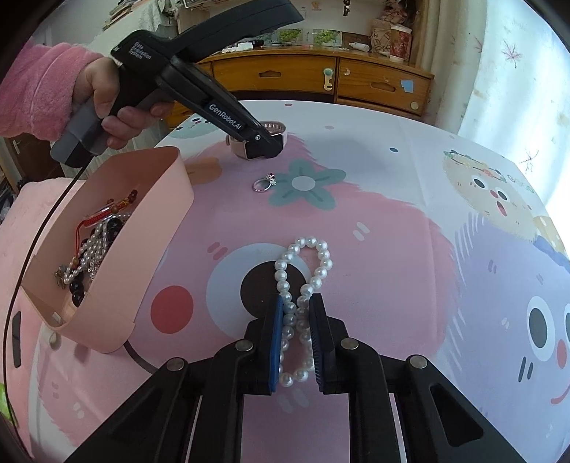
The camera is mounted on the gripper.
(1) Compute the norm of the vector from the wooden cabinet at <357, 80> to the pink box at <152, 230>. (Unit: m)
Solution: I get 0.854 metres.
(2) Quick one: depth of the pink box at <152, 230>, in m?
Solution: I'd estimate 0.141 metres.
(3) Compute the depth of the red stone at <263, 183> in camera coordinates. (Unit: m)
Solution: Approximately 0.205 metres.
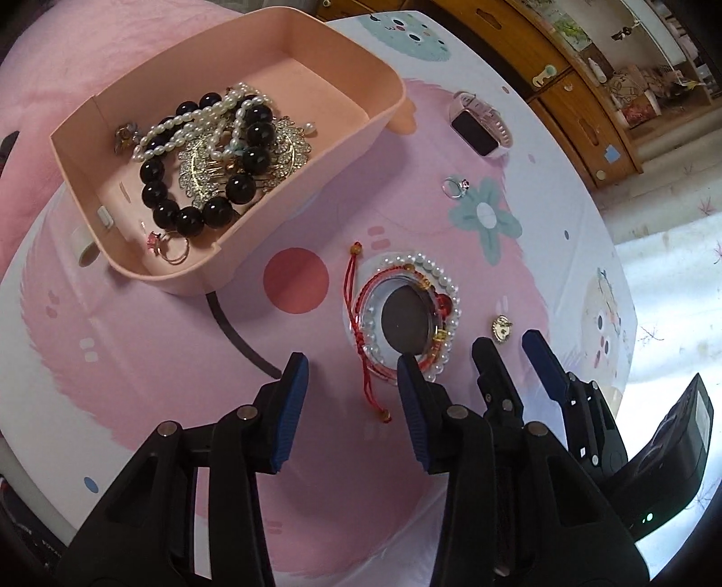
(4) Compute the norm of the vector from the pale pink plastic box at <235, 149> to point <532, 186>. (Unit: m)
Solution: I get 0.266 metres.
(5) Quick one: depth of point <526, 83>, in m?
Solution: I'd estimate 0.544 metres.
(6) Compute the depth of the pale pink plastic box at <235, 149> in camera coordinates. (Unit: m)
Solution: Approximately 0.120 metres.
